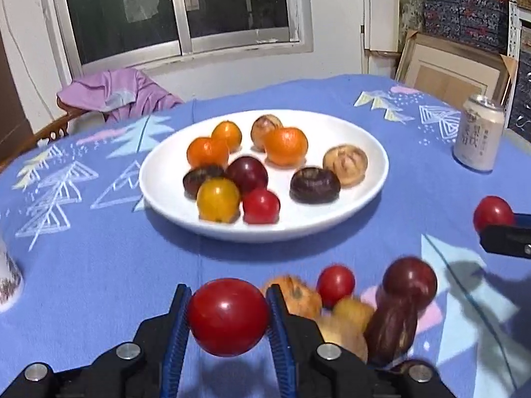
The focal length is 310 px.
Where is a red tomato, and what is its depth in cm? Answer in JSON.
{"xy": [227, 312], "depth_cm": 9.9}
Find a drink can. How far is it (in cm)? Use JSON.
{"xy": [482, 120], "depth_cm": 25.9}
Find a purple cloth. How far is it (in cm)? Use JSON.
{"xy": [125, 93], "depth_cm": 95.8}
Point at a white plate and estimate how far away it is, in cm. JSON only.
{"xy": [163, 168], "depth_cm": 33.7}
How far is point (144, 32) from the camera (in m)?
1.214
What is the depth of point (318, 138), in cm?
36.8
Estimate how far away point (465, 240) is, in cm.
21.9
